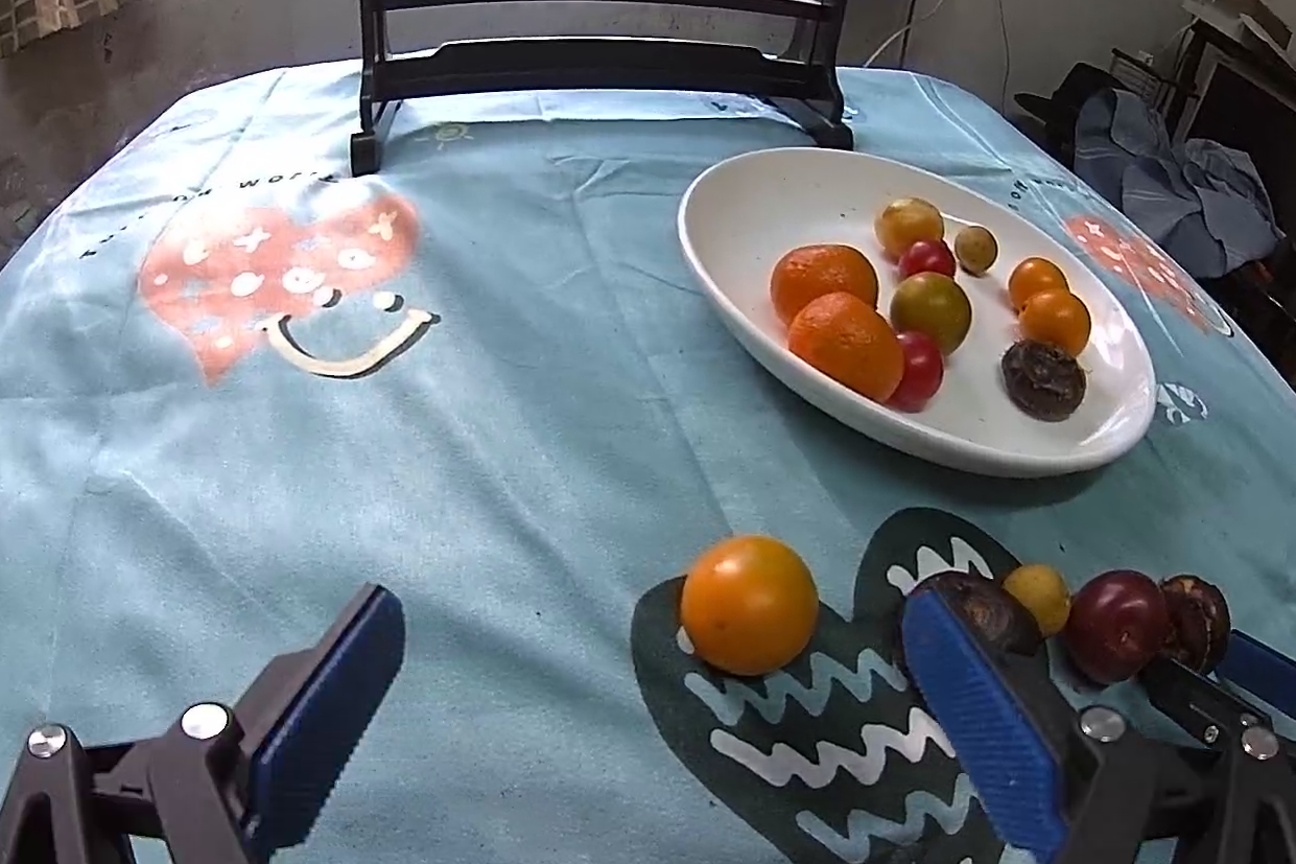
**To get the orange tomato near (749, 605) over to the small yellow fruit near (1039, 598), would it have to go right or left in the image?**
right

**The white oval plate near (747, 195): which way does the small yellow fruit near (1039, 598) have to move to get there, right or left?**
left

**Would a person carrying the dark red plum over to the white oval plate near (747, 195) have to move it toward the right or the left side of the photo?**
left

**Does the orange tomato near (749, 605) measure wider than 2cm?**
yes

**In the image, to move the white oval plate near (747, 195) to the small yellow fruit near (1039, 598), is the direction down or up?**
down

**With respect to the small yellow fruit near (1039, 598), where is the white oval plate near (747, 195) in depth from the camera: farther or closer?**
farther

**If the white oval plate near (747, 195) is your reference, is the orange tomato near (749, 605) up or down in this image?**
down

**Does the dark red plum need to move down or up in the image so that it reaches the white oval plate near (747, 195)?**
up

